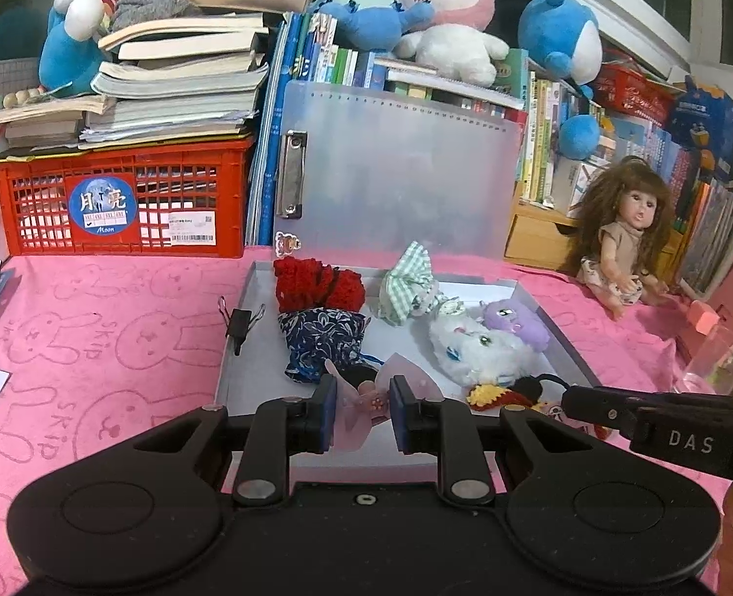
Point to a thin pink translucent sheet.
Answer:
[416, 378]

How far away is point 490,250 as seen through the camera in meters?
0.503

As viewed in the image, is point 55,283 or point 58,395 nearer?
point 58,395

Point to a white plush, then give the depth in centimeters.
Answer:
(470,349), 27.7 centimeters

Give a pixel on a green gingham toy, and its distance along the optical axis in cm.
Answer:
(409, 285), 33.1 cm

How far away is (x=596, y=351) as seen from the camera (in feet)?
1.223

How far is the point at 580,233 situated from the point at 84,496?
0.647 meters

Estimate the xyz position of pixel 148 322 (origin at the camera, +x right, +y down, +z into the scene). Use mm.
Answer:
(-202, 23, 295)

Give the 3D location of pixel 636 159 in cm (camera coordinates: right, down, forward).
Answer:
(46.9, -23.9, 47.1)

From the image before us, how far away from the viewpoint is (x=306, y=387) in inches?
10.33

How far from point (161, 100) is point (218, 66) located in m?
0.074

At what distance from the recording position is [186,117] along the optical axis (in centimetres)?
32.3

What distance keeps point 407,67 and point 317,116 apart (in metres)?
0.146

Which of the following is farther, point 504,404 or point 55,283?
point 55,283

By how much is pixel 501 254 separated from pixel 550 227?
115mm

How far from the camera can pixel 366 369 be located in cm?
25.1

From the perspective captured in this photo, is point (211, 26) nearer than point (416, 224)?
Yes

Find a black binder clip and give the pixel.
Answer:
(240,324)

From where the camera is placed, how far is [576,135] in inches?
18.53

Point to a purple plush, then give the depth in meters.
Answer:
(514, 320), 0.331 meters

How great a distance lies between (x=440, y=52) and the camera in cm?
42.1

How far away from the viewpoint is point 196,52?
28.7cm

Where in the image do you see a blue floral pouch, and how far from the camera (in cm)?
(318, 339), 27.4 cm
